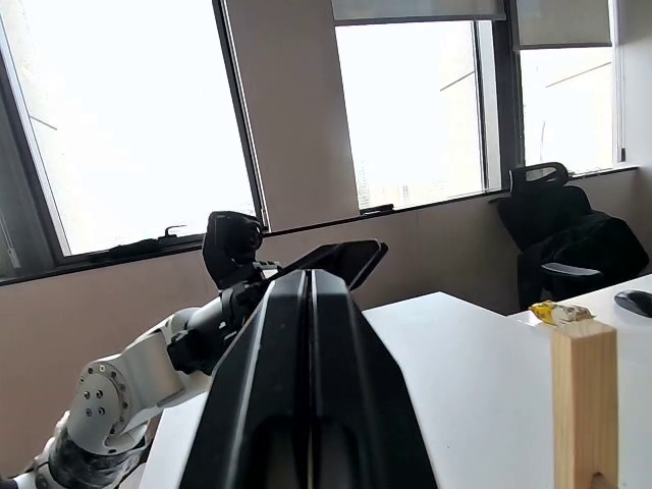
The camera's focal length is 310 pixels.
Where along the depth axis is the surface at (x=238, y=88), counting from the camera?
1.33 m
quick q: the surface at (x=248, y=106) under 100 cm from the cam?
no
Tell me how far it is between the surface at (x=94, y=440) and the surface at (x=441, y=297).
0.84 m
